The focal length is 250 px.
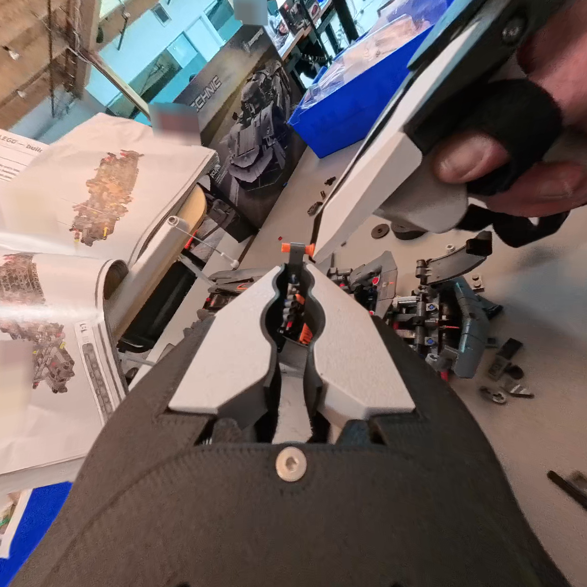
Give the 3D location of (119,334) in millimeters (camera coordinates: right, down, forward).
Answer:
(-198, 47, 281)

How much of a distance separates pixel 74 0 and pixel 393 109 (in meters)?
7.483

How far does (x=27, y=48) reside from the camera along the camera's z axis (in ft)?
13.940

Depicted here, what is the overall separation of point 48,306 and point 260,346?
251 mm

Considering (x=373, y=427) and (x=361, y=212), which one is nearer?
(x=373, y=427)

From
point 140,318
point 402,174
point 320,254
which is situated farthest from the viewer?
point 140,318

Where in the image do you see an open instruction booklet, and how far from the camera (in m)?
[95,222], 0.290 m

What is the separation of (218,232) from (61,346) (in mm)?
2915

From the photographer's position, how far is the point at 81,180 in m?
0.313

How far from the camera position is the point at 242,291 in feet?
0.959

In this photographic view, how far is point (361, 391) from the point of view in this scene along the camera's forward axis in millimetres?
67

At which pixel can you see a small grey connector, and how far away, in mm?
(296,254), 133 mm

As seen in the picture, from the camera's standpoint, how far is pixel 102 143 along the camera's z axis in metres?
0.343

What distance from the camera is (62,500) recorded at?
33.8 centimetres

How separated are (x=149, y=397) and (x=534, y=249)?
11.22 inches

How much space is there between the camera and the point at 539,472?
144 millimetres

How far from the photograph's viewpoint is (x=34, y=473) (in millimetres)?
221

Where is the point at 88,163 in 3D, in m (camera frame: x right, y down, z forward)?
(-0.271, -0.172, 0.326)

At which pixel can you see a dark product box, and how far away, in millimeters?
[254,133], 539 millimeters

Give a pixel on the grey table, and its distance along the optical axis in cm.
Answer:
(524,444), 15.3 cm

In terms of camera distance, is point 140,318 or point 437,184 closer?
point 437,184
